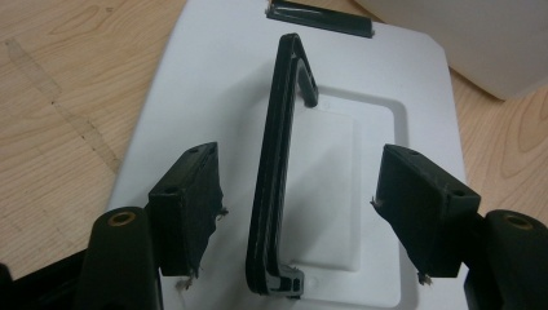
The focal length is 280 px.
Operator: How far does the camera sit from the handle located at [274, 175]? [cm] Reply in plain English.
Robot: Along the camera's viewing axis, the handle located at [274, 175] is 9.6 centimeters out.
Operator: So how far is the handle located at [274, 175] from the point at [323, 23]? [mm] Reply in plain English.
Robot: In the real scene, the handle located at [274, 175] and the point at [323, 23] are separated by 134 millimeters, point to point.
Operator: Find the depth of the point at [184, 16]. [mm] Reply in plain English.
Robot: The distance from the camera to the point at [184, 16] is 180 millimeters.
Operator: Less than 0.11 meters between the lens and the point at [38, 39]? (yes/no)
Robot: no
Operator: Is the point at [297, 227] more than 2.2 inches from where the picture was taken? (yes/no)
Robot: yes
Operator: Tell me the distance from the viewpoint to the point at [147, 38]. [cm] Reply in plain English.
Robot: The distance between the lens and the point at [147, 38] is 19.2 centimeters.
